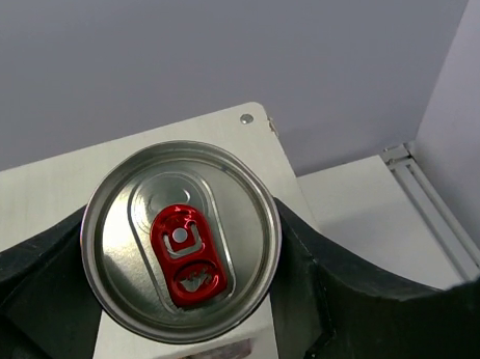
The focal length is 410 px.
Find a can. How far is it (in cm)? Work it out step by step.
Pixel: (181, 233)
Endpoints: (181, 141), (181, 342)
Size in the image = 342 - 141 = 201 px
Real size ≈ 5.3 cm
Distance from the camera = focal length · real size / size in the image = 410 · 5.3 / 201 = 10.8 cm
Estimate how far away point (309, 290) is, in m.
0.077
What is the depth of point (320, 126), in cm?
65.9
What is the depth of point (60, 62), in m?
0.459
